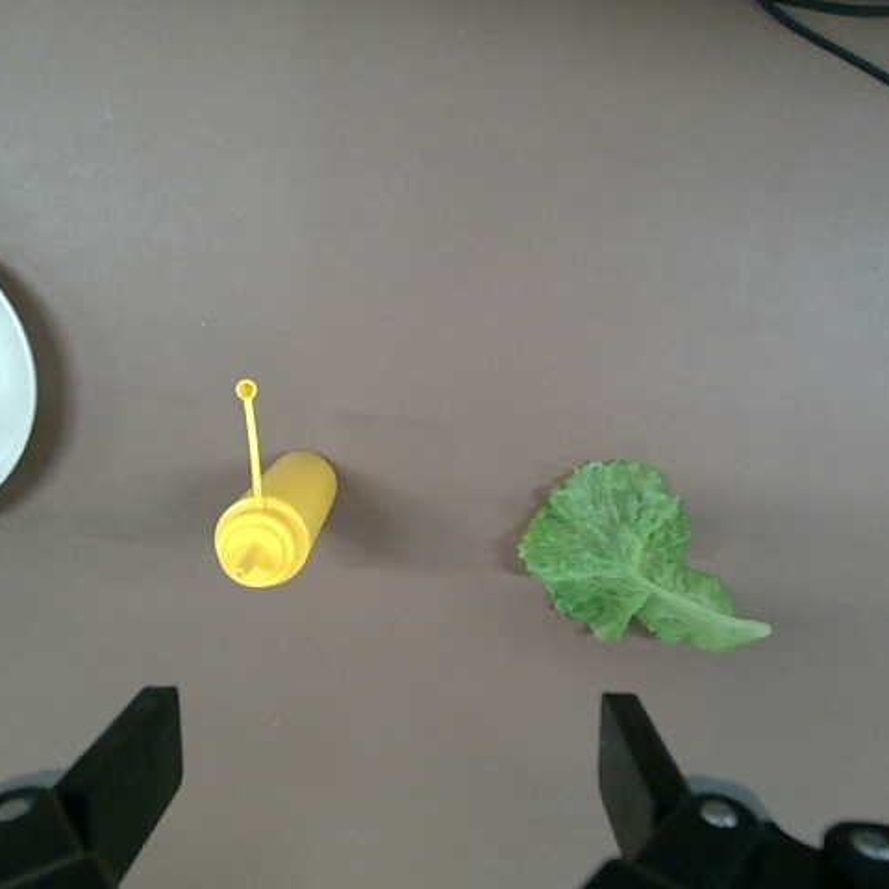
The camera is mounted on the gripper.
Between the lettuce near 606,545 and the yellow squeeze bottle near 267,532, the closer to the fingers is the yellow squeeze bottle.
